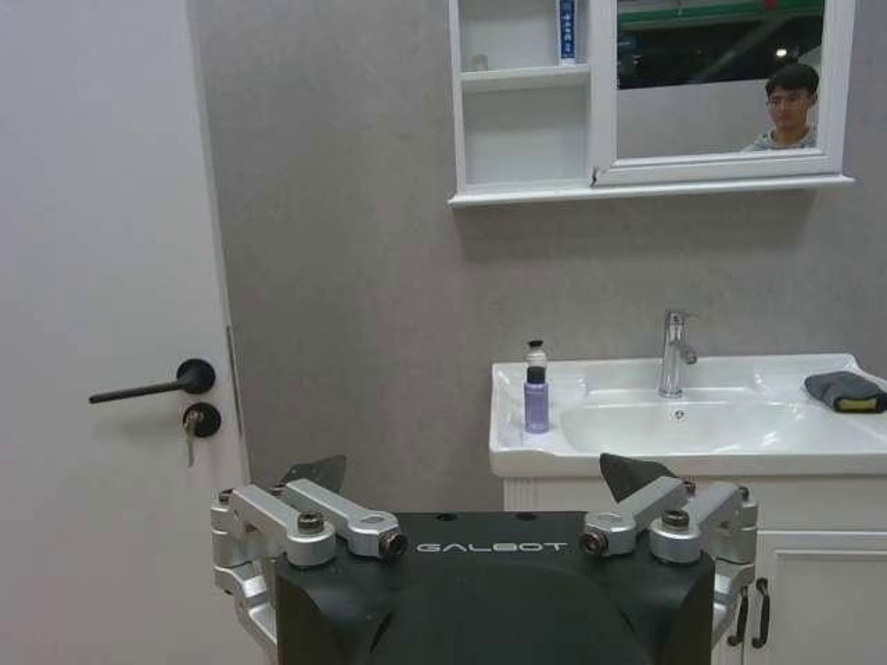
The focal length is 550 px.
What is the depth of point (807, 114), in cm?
107.6
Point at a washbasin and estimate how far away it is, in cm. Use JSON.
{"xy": [746, 419], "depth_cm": 114.2}
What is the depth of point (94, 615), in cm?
83.8
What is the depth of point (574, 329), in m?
1.279
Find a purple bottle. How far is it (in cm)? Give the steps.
Location: (534, 388)
Edges: (536, 366), (536, 432)
Size in pixels = 432 − 366 = 66 px
Real size ≈ 12.8 cm
Depth = focal length × real size / size in pixels = 550 × 12.8 / 66 = 106.7 cm
